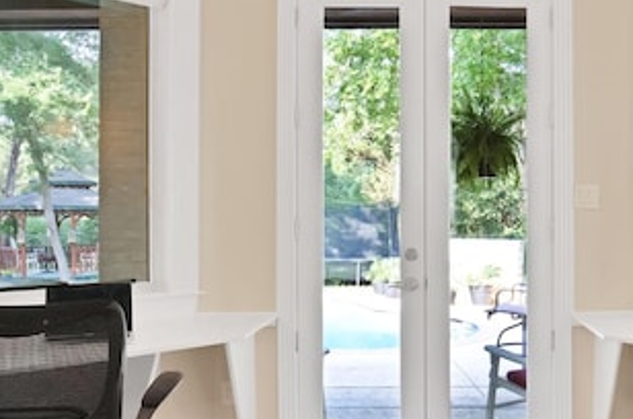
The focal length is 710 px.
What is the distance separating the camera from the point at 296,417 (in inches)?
128

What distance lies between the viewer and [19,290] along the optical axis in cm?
294

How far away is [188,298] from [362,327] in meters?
0.77

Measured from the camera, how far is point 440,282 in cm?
316

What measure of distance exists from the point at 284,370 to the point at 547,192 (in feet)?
4.69

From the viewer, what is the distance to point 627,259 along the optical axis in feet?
9.91

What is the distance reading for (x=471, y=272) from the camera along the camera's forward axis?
3.16 metres

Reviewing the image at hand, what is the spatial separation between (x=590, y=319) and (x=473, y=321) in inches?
20.5

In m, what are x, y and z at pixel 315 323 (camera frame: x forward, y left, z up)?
(3.24, 0.00, -0.51)

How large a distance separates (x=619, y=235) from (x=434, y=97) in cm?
104

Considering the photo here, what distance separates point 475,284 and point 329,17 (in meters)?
1.37

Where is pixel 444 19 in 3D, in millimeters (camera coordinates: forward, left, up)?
(3189, -581, 851)

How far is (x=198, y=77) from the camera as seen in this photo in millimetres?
3290

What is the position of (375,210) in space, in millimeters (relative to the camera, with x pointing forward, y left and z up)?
(3223, -271, -6)

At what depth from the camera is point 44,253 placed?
9.95 feet

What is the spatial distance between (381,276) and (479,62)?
41.9 inches

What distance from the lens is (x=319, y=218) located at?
3253 mm

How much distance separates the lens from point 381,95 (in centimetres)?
324
